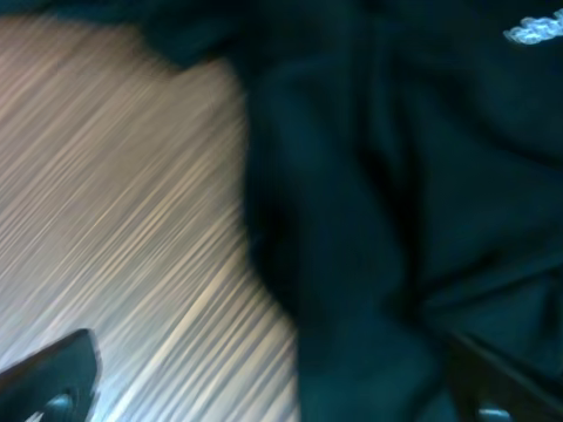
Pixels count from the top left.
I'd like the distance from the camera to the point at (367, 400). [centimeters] 15.3 cm
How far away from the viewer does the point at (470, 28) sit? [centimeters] 17.5 cm
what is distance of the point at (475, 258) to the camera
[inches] 6.1 in
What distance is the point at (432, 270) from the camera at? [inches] 6.1 in
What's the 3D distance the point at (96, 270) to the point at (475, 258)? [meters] 0.158 m
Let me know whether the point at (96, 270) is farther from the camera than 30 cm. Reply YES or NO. NO
